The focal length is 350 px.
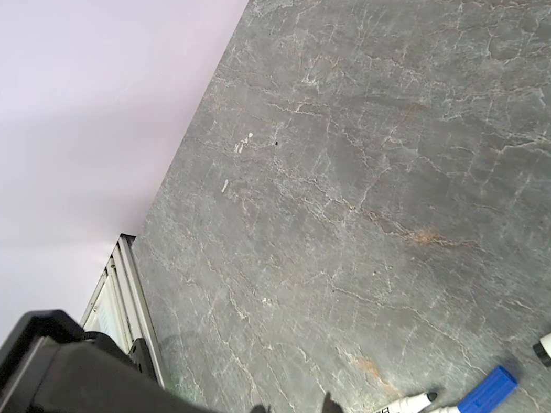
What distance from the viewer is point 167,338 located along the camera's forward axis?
0.481 m

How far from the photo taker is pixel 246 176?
1.399 ft

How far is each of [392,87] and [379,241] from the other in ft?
0.409

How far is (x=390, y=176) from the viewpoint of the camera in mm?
281

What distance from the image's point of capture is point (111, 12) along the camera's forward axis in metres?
0.486

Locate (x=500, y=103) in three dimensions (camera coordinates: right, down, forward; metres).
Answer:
(0.152, -0.064, 0.232)

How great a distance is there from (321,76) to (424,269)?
0.216 metres

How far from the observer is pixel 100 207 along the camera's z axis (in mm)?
618

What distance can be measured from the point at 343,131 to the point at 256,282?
0.169m

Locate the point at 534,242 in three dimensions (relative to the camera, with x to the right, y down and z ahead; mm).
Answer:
(153, 20, 200)

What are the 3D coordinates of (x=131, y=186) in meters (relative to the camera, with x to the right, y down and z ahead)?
(-0.244, -0.030, 0.619)

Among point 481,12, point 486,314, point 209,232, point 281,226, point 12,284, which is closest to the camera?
point 486,314

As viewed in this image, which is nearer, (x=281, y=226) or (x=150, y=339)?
(x=281, y=226)

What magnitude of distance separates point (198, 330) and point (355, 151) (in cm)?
27.5

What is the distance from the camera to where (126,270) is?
2.038ft

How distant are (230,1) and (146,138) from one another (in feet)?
0.767

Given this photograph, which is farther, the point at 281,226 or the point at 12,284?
the point at 12,284

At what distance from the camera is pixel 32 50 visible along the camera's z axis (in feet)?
1.549

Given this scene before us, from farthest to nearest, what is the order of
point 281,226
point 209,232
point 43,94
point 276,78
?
point 43,94, point 209,232, point 276,78, point 281,226

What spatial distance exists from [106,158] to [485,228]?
54.3 cm

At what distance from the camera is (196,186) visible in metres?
0.509

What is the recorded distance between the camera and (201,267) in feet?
1.494

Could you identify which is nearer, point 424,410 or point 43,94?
point 424,410
